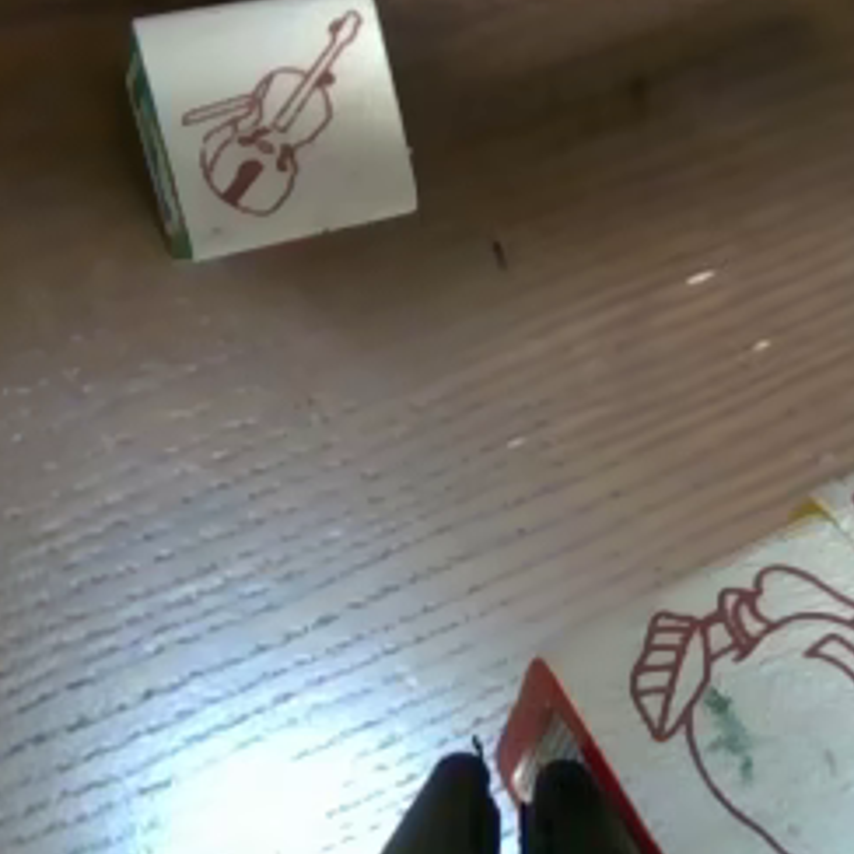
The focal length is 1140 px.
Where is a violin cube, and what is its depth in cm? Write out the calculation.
Pixel: (264, 96)
Endpoints: (242, 6), (294, 234)
Span in pixels = √((294 - 242)² + (234 - 6)²) = 234 px
Real span ≈ 2.8 cm
Distance from the camera = focal length · real span / span in pixels = 1140 · 2.8 / 234 = 13.6 cm
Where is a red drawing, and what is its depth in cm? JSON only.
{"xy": [768, 680], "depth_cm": 9.0}
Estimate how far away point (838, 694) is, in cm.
9.0
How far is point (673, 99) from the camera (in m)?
0.196
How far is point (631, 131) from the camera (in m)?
0.193
